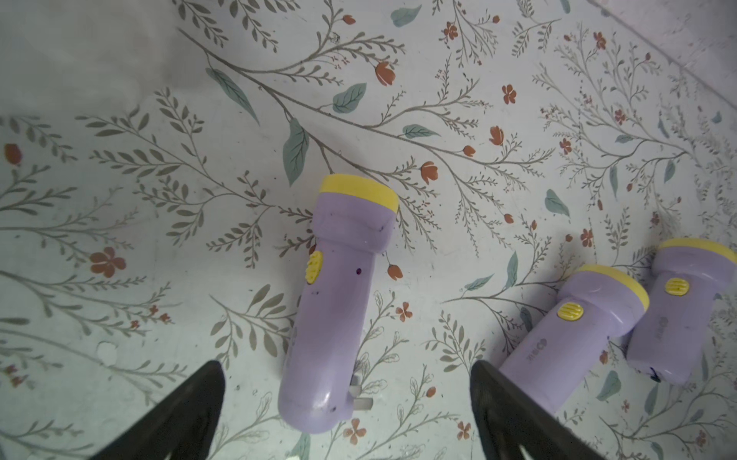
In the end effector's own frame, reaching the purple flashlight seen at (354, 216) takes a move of 0.1 cm to the right, 3.5 cm up and 5.4 cm forward.
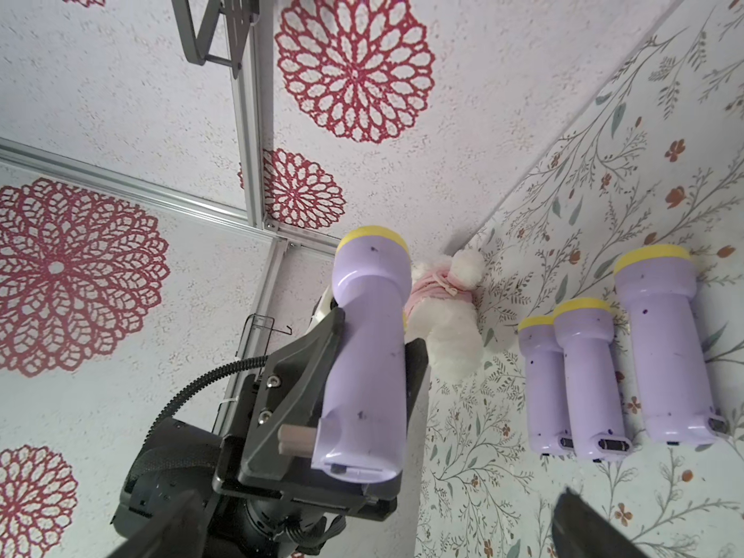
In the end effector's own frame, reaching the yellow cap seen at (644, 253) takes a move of 18.6 cm to the right, 1.0 cm up and 18.2 cm forward.
